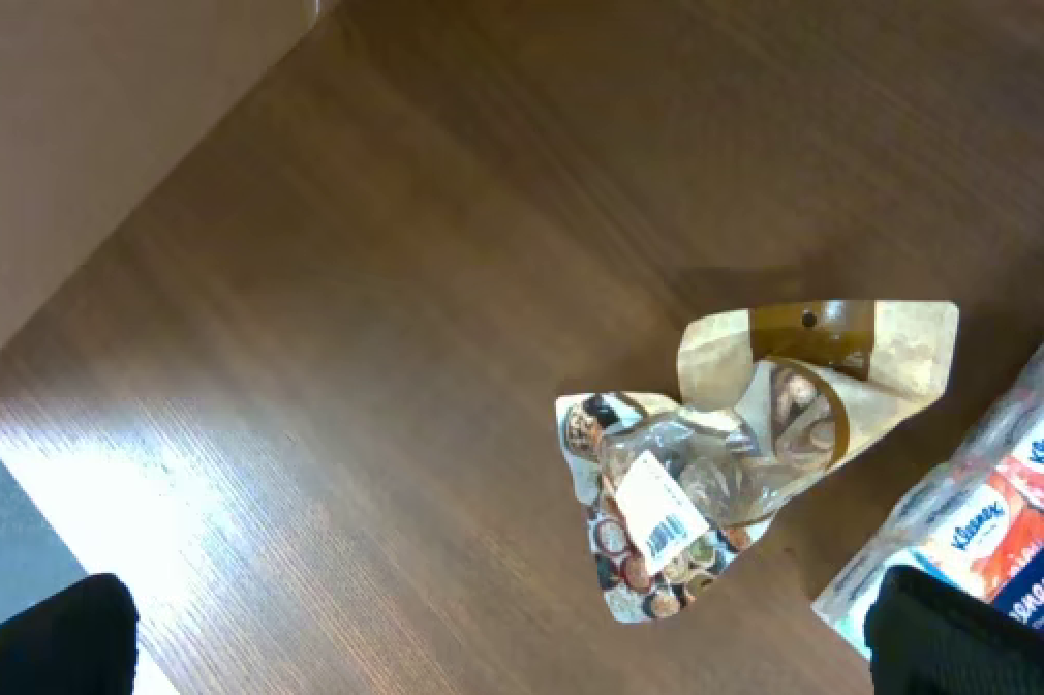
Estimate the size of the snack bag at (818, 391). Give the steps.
Actual span ~ 20.5 cm
Endpoints: (587, 522), (956, 314)
Apparent span = sqrt((956 - 587)**2 + (522 - 314)**2) = 424 px
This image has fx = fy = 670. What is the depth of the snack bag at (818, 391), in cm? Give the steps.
Distance from the camera = focal length * actual span / apparent span = 670 * 20.5 / 424 = 32.4 cm
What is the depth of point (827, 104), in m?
0.42
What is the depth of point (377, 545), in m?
0.41
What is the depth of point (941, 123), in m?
0.41
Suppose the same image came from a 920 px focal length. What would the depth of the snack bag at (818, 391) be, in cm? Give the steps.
Distance from the camera = focal length * actual span / apparent span = 920 * 20.5 / 424 = 44.5 cm
